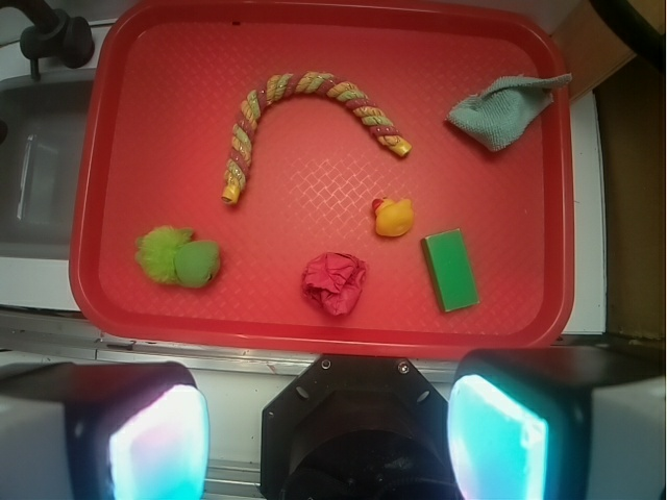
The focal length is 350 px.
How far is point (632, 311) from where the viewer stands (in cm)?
26.4

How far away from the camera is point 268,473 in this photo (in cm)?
25.9

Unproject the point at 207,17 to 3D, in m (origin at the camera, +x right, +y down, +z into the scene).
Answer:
(-0.103, -0.225, 0.310)

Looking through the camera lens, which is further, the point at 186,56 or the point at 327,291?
the point at 186,56

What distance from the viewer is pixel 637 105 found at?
256 mm

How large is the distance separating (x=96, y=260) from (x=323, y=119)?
238 mm

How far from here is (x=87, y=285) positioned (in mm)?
292

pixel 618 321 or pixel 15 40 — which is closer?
pixel 618 321

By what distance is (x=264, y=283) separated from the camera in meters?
0.29

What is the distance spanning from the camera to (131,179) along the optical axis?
0.30 metres

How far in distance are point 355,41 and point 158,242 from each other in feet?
0.81

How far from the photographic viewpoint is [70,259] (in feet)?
0.96

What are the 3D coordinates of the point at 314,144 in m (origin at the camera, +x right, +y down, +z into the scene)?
(-0.002, -0.095, 0.295)

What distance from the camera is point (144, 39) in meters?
0.32

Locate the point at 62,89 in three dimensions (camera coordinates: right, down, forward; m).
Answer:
(-0.263, -0.171, 0.329)

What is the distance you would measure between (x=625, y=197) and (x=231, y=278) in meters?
0.35

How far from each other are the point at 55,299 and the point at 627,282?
0.51 metres

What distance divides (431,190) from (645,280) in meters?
0.19

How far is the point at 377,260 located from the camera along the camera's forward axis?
0.29 m

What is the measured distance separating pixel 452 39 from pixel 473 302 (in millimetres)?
238

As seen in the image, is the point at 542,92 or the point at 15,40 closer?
the point at 542,92
